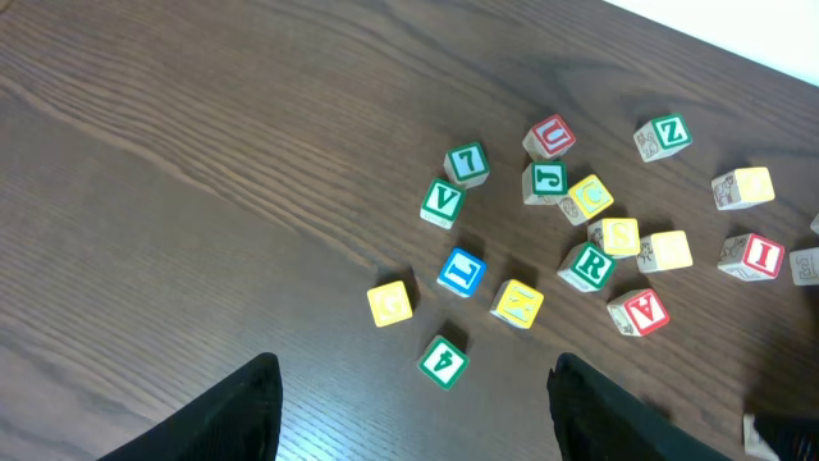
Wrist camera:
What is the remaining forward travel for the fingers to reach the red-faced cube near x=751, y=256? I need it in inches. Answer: about 9.0 inches
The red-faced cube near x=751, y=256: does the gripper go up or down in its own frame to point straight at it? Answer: down
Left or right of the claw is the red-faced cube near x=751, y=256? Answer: right
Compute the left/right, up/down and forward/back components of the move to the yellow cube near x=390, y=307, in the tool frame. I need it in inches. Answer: 0.7 inches to the left; 5.1 inches down; 7.9 inches forward
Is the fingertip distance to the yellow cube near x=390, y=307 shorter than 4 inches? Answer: nope
